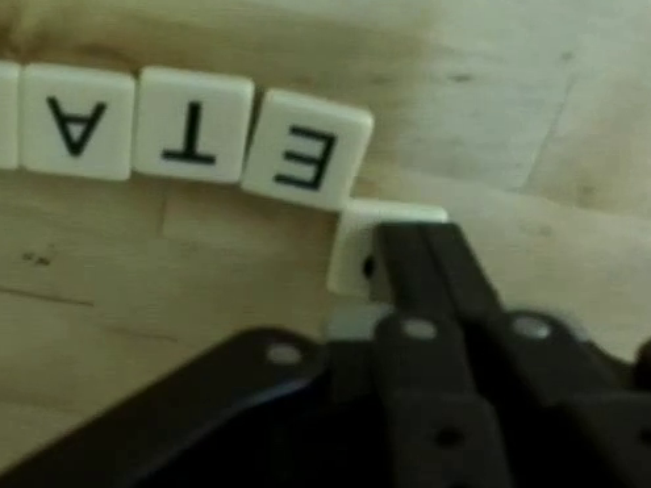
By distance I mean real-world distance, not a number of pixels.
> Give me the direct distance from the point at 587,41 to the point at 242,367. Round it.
around 8 centimetres
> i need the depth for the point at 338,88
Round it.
around 16 centimetres
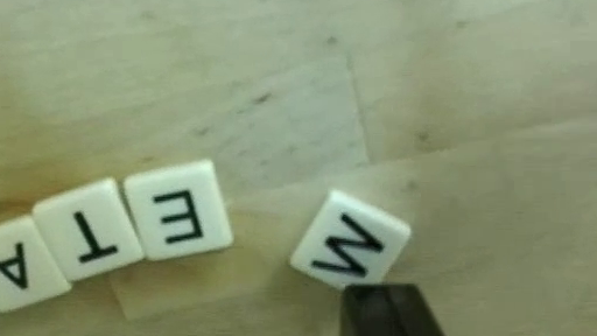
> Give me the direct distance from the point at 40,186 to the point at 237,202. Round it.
around 4 centimetres
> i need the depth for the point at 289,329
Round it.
around 19 centimetres
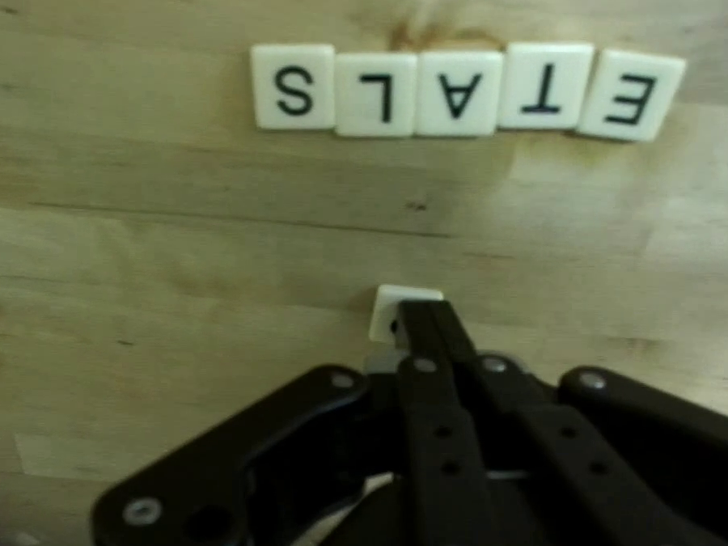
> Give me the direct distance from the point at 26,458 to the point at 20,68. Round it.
around 15 centimetres
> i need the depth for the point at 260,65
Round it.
around 13 centimetres
